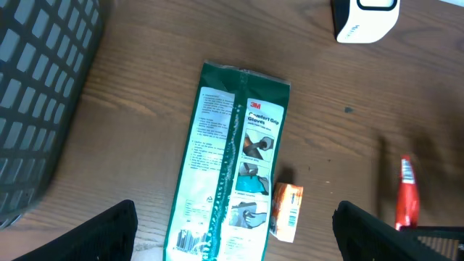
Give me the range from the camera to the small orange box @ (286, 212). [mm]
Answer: Close to 317 mm.
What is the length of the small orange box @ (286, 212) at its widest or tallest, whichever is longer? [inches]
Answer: 3.0 in end to end.
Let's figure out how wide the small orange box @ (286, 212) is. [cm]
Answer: Looks like 3.6 cm.
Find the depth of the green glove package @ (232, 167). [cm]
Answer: 32.0 cm from the camera.
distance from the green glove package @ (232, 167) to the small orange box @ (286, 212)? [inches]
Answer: Estimated: 3.7 in.
